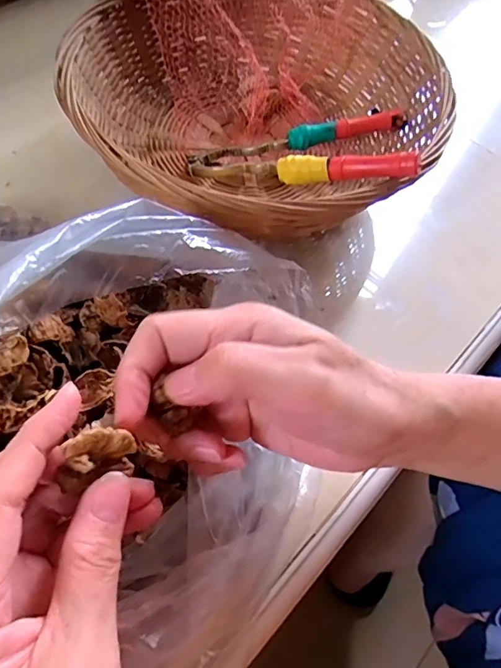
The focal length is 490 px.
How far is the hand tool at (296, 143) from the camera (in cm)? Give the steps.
Opposite edges: (187, 163), (403, 114)
Real span across the view ≈ 16.8 cm
Span in pixels = √((403 - 187)² + (163 - 114)²) = 221 px
Depth = focal length × real span / span in pixels = 490 × 16.8 / 221 = 37.2 cm
